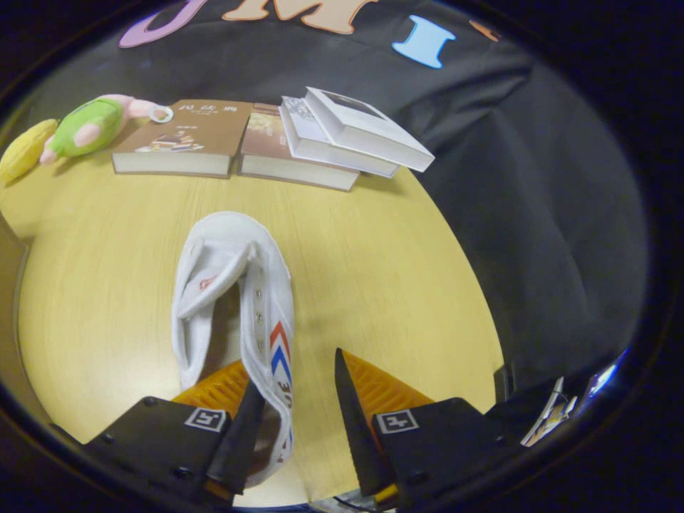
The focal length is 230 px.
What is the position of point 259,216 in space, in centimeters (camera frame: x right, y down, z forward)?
(-9.4, -5.3, 25.4)

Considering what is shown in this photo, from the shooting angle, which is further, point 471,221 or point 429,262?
point 471,221

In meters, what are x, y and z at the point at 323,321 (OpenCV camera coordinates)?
(-0.017, 0.072, 0.217)

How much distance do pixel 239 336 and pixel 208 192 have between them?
19.6cm

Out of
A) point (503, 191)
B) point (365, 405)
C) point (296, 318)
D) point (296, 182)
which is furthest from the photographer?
point (503, 191)

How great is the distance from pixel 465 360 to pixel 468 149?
878 millimetres

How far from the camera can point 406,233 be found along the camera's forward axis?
0.35m

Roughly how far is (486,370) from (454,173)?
836 millimetres

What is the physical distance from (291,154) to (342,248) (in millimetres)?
163

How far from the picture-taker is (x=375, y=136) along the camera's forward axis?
10.91 inches

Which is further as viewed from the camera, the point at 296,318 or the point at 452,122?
the point at 452,122

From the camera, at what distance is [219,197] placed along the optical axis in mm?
244

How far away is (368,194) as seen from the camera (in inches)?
14.69

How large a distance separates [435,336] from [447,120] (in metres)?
0.83

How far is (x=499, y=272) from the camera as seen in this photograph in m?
0.67

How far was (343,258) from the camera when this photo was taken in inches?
10.68

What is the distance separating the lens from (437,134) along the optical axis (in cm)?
70.3

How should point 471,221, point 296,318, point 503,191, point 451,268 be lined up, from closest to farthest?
point 296,318, point 451,268, point 503,191, point 471,221

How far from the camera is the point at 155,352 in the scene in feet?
0.43

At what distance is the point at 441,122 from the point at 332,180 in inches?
26.11

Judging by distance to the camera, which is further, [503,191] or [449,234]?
[503,191]

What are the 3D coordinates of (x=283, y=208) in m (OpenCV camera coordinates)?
(-0.071, -0.069, 0.277)

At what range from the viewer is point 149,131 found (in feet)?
0.67
